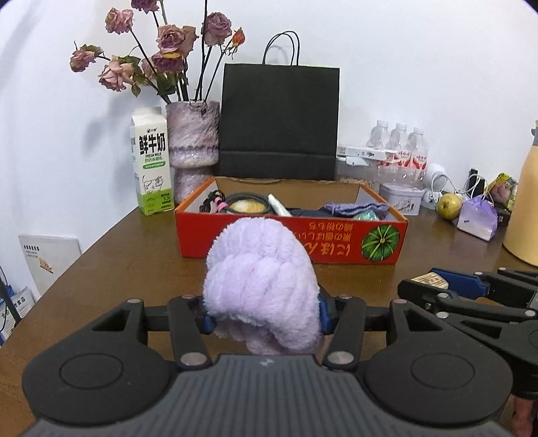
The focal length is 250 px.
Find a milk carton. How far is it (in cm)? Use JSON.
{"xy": [148, 123], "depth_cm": 44.6}
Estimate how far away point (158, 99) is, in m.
0.565
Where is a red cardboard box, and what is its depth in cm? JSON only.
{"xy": [335, 240], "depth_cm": 32.8}
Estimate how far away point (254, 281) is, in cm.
10.0
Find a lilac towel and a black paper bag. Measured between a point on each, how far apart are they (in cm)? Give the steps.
Lilac towel: pixel (260, 284), depth ≈ 9.9 cm
Black paper bag: pixel (279, 116), depth ≈ 49.5 cm
Offset across the image ≈ 25.4 cm
Depth offset = 49.5 − 9.9 = 39.6 cm
Straight-line distance = √(offset across the image² + depth offset²) = √(25.4² + 39.6²) = 47.0 cm
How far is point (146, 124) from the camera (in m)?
0.443
